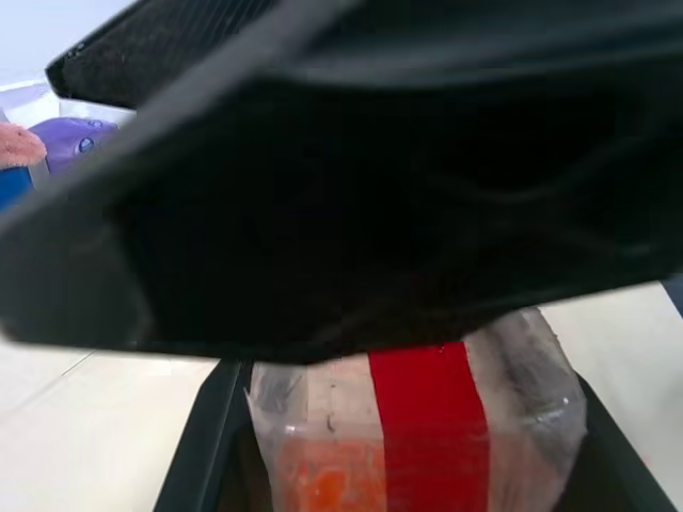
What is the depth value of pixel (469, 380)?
~0.060 m
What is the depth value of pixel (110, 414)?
~0.222 m
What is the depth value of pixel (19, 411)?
~0.221 m
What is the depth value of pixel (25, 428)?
~0.212 m
